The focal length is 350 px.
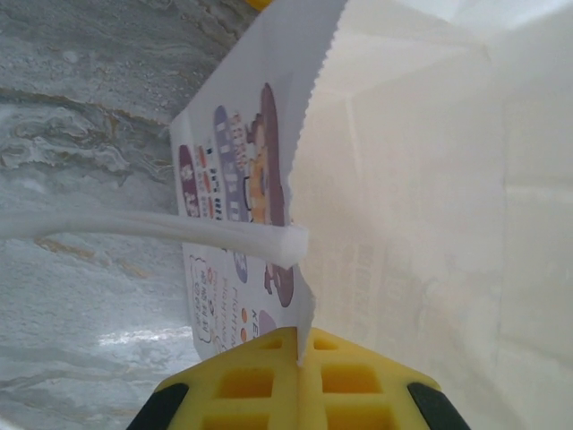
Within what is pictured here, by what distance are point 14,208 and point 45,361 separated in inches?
5.48

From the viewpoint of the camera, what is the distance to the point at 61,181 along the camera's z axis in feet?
1.00

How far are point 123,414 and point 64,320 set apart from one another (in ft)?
0.36

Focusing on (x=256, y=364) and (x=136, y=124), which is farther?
(x=136, y=124)

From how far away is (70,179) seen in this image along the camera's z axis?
1.008 feet

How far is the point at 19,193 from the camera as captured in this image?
0.970 feet

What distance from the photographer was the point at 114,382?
1.094ft

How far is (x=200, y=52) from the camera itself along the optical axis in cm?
33.5

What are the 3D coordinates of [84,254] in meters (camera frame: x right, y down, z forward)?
(-0.187, 0.036, 0.316)

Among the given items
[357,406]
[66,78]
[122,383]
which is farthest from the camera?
[122,383]

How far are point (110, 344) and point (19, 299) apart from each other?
86mm

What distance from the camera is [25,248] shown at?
0.30 meters

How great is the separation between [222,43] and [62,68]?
0.14 m

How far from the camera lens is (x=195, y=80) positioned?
0.34 metres

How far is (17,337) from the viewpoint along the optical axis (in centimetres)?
30.4

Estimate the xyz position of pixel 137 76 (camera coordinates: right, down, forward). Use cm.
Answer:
(-14.0, -12.7, 31.8)

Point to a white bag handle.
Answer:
(153, 227)

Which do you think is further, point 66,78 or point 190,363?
point 190,363
